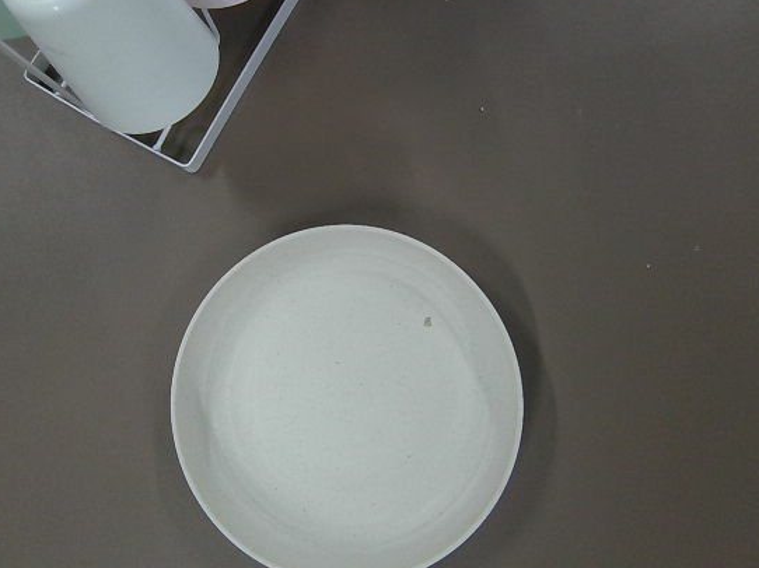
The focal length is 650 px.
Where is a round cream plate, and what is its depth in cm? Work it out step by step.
Location: (349, 402)
Opposite edges: (171, 405), (523, 405)
Size in the image = 523 - 171 = 352 px
Actual size ≈ 19.7 cm
Depth = focal length · actual size / size in the image = 650 · 19.7 / 352 = 36.4 cm
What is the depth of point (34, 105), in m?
0.435
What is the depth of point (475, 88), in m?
0.411
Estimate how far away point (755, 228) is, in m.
0.384
